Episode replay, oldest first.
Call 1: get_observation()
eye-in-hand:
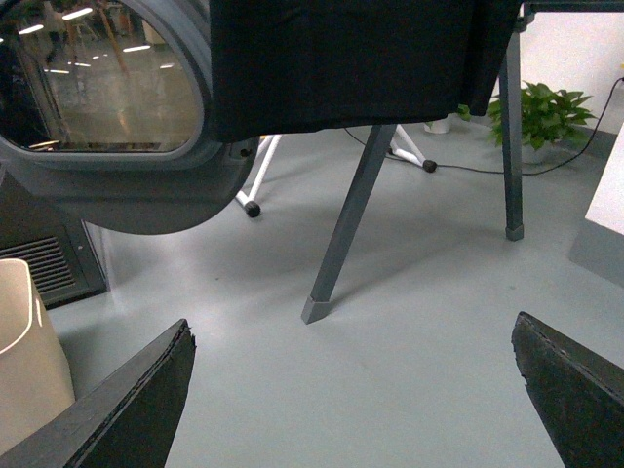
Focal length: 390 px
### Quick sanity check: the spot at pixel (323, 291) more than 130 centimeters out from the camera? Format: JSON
{"result": false}

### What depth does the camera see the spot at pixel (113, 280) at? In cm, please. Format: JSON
{"result_cm": 97.7}

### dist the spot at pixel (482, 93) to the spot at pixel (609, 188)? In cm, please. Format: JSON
{"result_cm": 60.3}

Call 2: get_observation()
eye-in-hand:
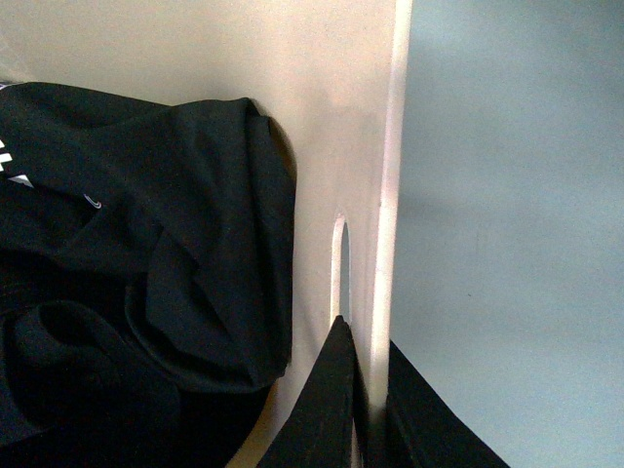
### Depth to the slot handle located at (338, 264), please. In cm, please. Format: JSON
{"result_cm": 12.6}

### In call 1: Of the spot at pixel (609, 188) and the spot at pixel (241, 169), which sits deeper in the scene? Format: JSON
{"result": "spot at pixel (609, 188)"}

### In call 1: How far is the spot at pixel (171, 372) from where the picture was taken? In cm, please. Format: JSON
{"result_cm": 8.5}

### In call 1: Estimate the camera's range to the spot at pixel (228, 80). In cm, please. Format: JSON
{"result_cm": 44.6}

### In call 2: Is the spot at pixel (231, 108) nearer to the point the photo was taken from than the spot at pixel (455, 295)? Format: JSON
{"result": true}

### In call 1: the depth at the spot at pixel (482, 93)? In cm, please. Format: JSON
{"result_cm": 57.9}

